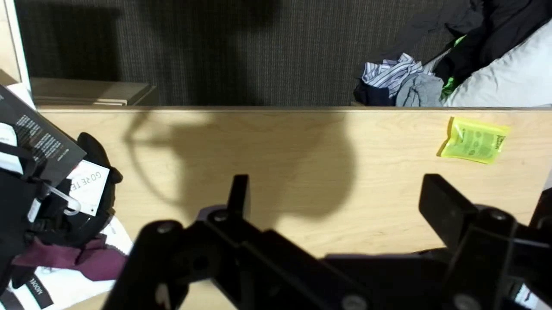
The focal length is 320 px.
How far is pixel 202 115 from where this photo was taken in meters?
0.40

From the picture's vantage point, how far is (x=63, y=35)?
1019mm

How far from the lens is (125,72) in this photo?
3.580 ft

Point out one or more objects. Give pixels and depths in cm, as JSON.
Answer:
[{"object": "yellow packet", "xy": [474, 140], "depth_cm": 45.9}]

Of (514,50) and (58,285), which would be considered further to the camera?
(514,50)

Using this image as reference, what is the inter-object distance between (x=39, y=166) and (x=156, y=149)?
127mm

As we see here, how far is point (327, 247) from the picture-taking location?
512 mm

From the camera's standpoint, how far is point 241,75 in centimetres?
115.8

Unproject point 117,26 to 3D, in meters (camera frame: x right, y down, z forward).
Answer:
(-0.526, -0.423, 1.036)

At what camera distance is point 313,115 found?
1.378 ft

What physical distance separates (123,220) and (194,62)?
2.642 ft

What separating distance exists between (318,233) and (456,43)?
105.3cm

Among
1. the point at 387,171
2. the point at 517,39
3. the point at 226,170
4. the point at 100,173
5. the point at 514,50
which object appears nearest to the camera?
the point at 100,173

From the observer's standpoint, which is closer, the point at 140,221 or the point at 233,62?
the point at 140,221

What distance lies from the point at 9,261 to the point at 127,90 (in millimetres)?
652

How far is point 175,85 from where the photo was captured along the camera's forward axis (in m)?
1.13

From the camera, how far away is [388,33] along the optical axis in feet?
3.86

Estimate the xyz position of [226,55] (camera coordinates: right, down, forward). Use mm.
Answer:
(-182, -357, 1124)
